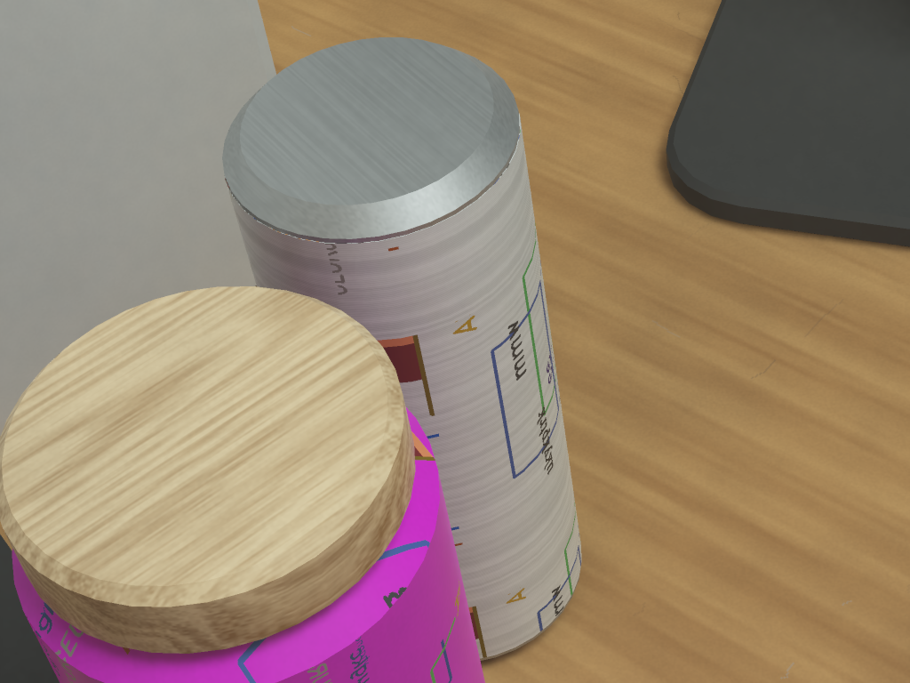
Query: Could you check which is nearer to the camera, the can at (437, 278) or the jar at (231, 502)?
Result: The jar
Query: What's the camera depth reading for the spot at (347, 632), in inches?
Result: 10.6 inches
Query: What's the z-distance of the spot at (299, 49) from the camera, in inches?
Result: 22.5 inches
Query: Measure the spot at (268, 75) to the jar at (231, 502), straight line. Measure in inches.
Result: 8.9 inches
Query: How much is the distance from the can at (437, 278) to the spot at (347, 632), in inches?
Result: 3.1 inches
